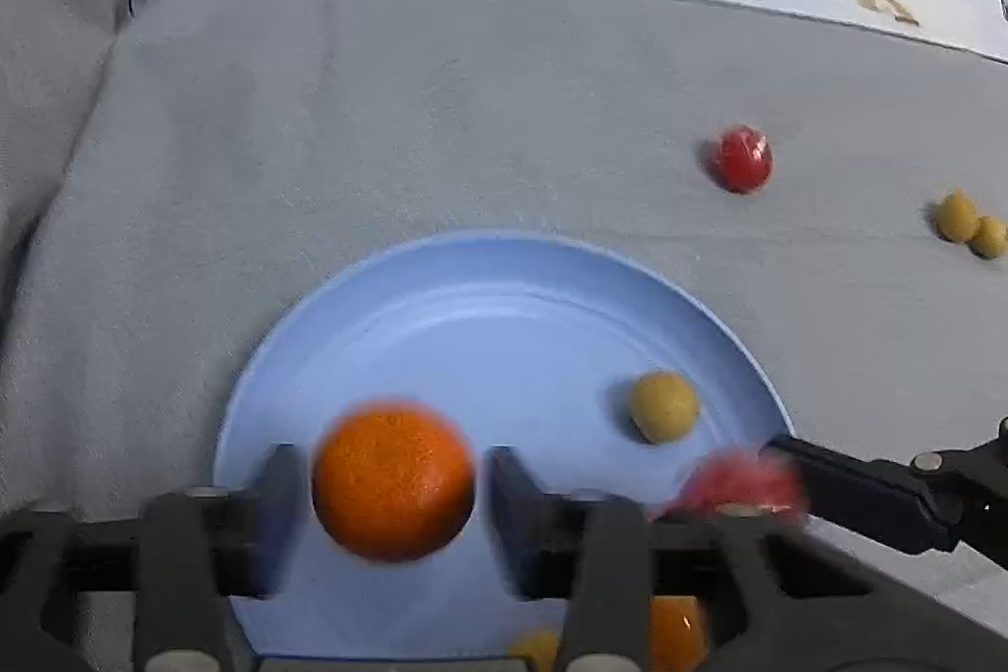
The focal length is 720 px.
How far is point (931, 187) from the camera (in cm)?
34.8
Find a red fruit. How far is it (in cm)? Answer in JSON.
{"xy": [740, 160], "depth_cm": 32.8}
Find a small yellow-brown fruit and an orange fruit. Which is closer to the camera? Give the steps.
Small yellow-brown fruit: pixel (665, 403), depth ≈ 23.6 cm
Orange fruit: pixel (393, 469), depth ≈ 13.0 cm
Depths: 13.0 < 23.6
Closer: orange fruit
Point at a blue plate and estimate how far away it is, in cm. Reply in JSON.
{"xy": [521, 334], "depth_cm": 26.4}
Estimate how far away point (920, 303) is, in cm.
29.7
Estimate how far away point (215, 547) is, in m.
0.090
